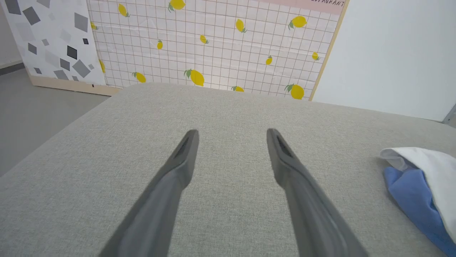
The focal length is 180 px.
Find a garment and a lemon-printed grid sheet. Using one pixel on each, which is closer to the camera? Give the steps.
Garment: at (409, 189), depth ≈ 21.7 cm
Lemon-printed grid sheet: at (241, 45), depth ≈ 91.8 cm
Compare the depths: 21.7 < 91.8
Answer: garment
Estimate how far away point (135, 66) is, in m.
1.021
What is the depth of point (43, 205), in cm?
19.6
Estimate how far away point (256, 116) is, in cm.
39.6
